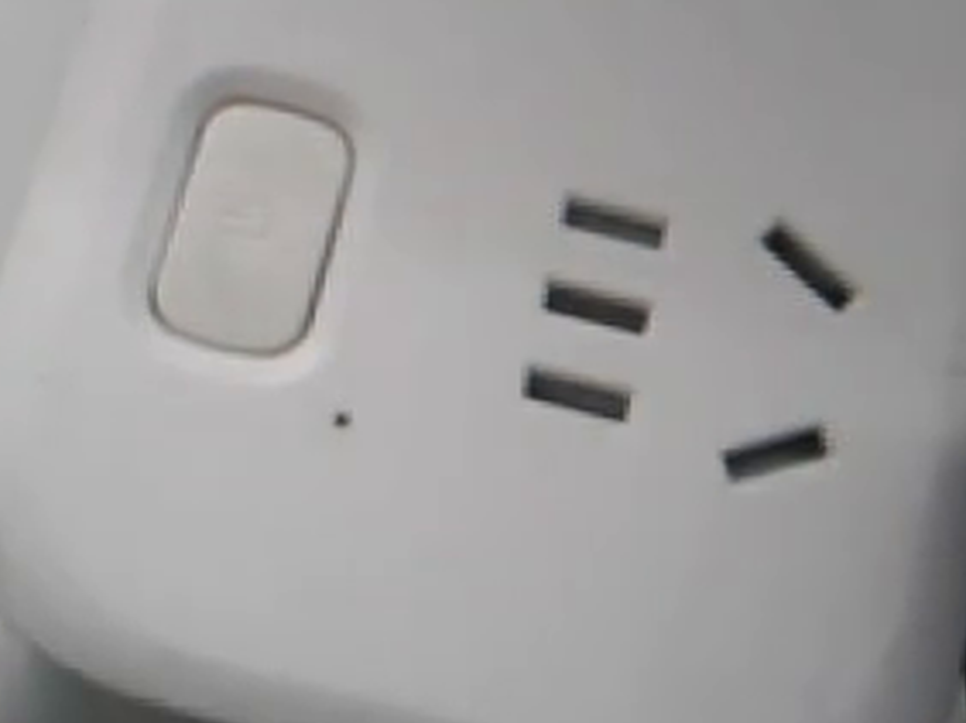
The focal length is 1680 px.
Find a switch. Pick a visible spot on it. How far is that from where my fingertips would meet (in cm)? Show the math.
Where the fingertips would meet: pixel (483, 603), depth ~ 12.0 cm
Switch: pixel (272, 169), depth ~ 11.2 cm
Forward = object depth - fingertip depth = 11.2 - 12.0 = -0.8 cm
Right of the fingertips ~ -1.4 cm
Down from the fingertips ~ -3.1 cm
Distance = sqrt(forward**2 + right**2 + down**2) = sqrt((-0.8)**2 + (-1.4)**2 + (-3.1)**2) = 3.5 cm
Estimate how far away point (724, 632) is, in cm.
9.6
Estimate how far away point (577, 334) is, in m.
0.110
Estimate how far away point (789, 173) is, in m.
0.115
